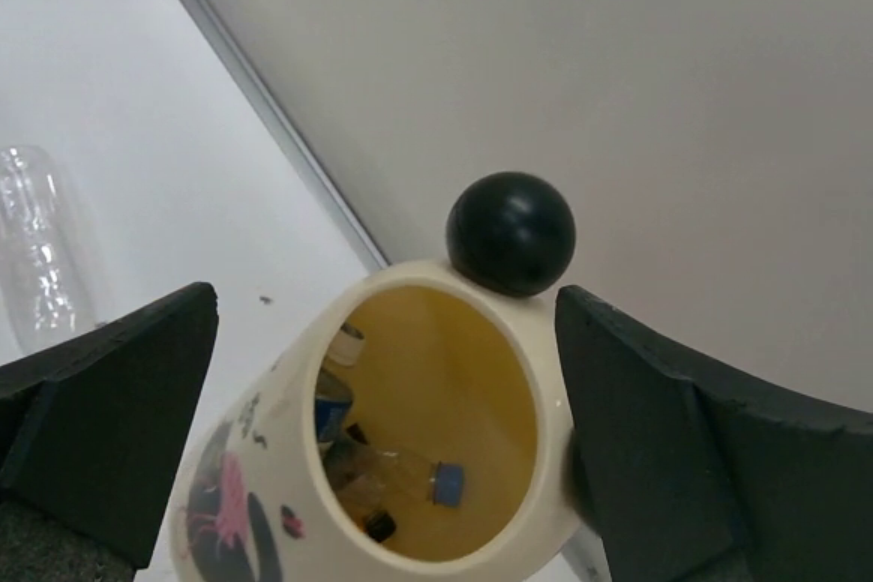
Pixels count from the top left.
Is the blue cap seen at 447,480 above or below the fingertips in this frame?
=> In the frame, the blue cap seen at 447,480 is below the fingertips.
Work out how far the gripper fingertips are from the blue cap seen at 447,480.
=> 14.3 in from the fingertips.
